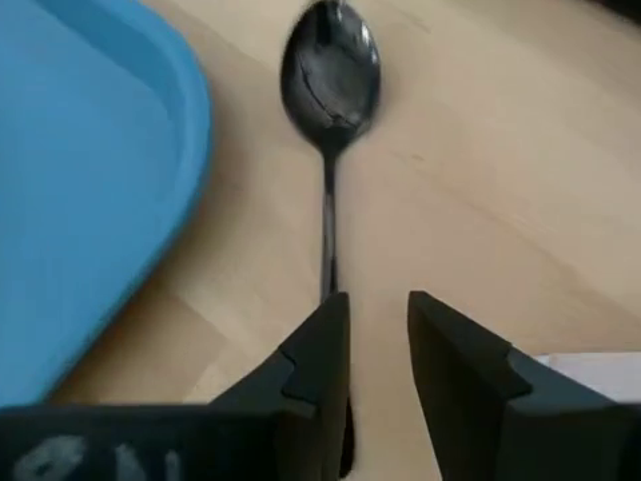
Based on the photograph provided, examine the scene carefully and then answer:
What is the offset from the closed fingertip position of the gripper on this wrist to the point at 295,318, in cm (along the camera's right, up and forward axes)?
(-2.6, -0.9, 4.6)

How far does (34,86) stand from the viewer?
188mm

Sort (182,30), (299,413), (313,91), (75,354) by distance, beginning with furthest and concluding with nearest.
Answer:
(182,30), (313,91), (75,354), (299,413)

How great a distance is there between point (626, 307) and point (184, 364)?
0.155m

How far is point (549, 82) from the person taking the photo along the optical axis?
0.522ft

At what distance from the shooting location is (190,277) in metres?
0.164

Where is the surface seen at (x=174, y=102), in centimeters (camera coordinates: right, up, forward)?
(-5.5, 5.2, 16.6)

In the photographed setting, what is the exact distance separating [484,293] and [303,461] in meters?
0.116

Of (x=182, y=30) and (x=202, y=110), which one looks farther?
(x=182, y=30)

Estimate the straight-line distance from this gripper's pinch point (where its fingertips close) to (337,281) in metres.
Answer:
0.048

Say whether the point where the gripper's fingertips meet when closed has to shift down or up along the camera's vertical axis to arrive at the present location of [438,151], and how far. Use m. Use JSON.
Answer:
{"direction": "up", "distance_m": 0.052}

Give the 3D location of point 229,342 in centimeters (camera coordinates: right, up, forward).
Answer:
(-3.2, -3.6, 15.7)

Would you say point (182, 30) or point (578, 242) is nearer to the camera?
point (578, 242)

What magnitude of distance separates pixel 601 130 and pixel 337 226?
104 millimetres

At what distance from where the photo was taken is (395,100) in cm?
16.6

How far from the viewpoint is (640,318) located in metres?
0.139

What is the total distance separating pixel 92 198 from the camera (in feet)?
0.572

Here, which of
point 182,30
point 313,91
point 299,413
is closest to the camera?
point 299,413

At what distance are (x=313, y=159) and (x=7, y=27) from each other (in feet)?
0.493

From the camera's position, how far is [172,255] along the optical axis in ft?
0.544

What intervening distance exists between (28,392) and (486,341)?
5.52 inches

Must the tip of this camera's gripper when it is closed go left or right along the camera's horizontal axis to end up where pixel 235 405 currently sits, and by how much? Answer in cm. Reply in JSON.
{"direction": "left", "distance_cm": 2.8}

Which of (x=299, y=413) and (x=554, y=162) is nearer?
(x=299, y=413)

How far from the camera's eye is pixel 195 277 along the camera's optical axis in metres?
0.163

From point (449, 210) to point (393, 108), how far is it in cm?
4.5

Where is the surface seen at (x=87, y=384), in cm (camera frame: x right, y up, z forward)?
(-8.4, -5.2, 16.1)

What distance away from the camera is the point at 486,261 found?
0.149m
